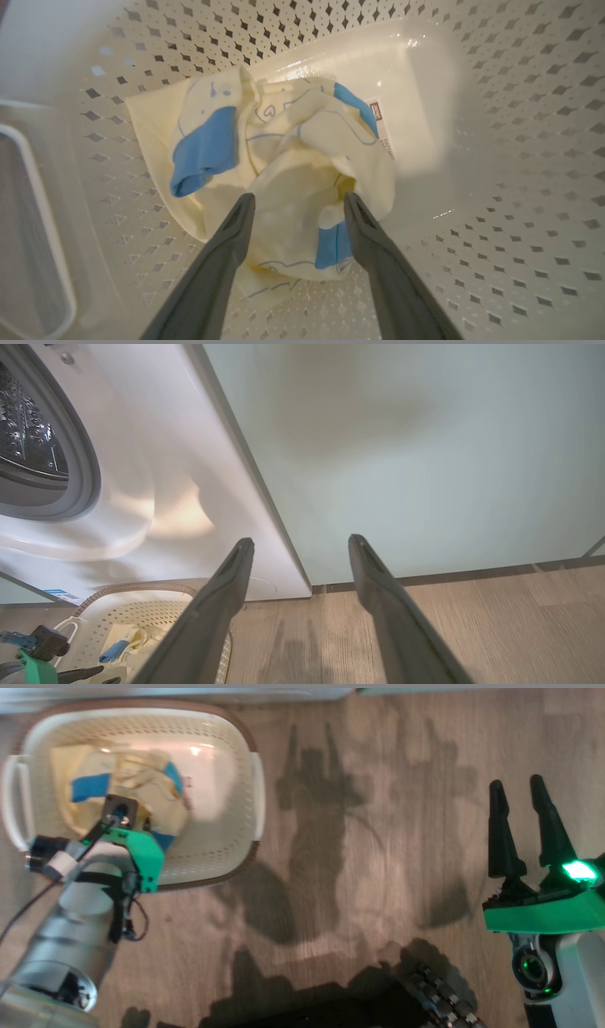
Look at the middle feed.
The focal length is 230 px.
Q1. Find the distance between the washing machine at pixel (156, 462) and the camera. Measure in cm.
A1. 21.3

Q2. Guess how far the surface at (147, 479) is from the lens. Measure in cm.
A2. 25.2

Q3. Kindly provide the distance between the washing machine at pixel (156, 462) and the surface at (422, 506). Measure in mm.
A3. 273

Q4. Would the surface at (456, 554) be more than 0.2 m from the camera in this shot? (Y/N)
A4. Y.

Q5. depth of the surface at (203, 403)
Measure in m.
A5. 0.173

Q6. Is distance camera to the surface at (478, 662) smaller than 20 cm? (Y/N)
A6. N.

